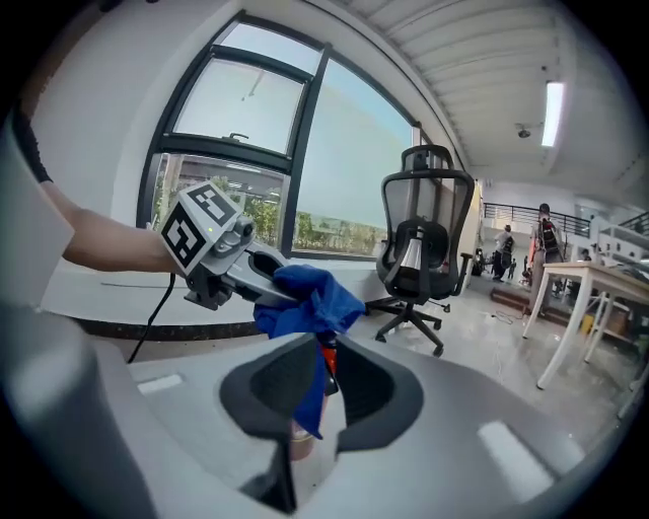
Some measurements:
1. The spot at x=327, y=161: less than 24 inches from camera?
No.
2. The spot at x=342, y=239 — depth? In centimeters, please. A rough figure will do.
Around 140 centimeters.
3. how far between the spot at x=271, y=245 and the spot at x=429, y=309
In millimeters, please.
Around 1654 millimeters.
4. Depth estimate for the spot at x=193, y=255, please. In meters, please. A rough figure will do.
Around 0.13 meters.
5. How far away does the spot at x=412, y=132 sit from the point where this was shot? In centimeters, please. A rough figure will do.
Around 172 centimeters.
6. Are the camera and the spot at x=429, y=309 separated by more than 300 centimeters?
No.
